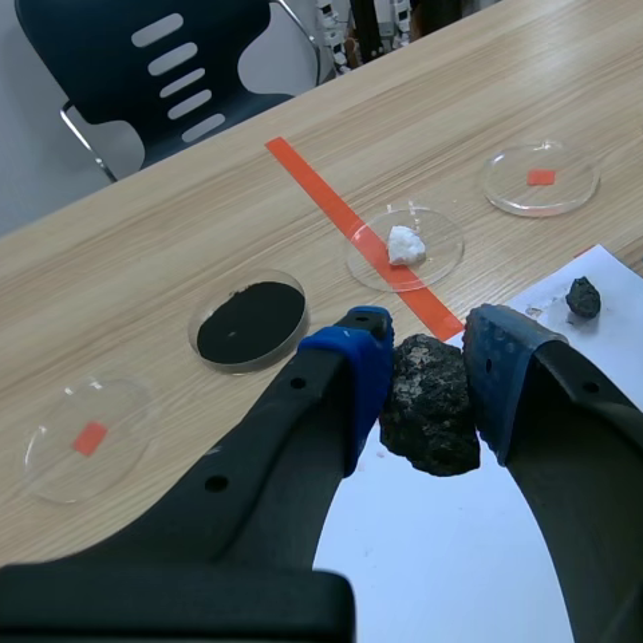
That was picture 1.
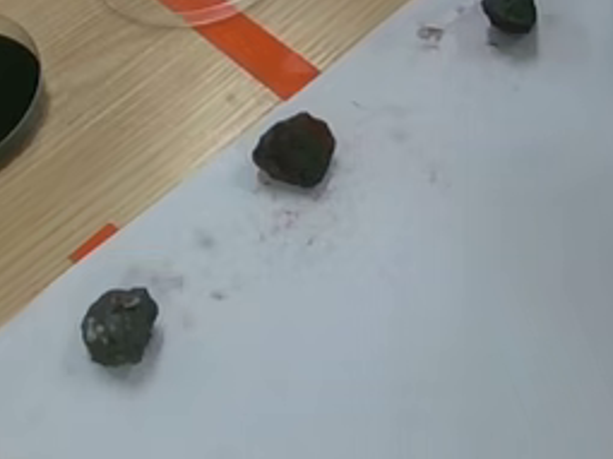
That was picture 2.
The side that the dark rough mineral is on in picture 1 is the right.
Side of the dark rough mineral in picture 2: left.
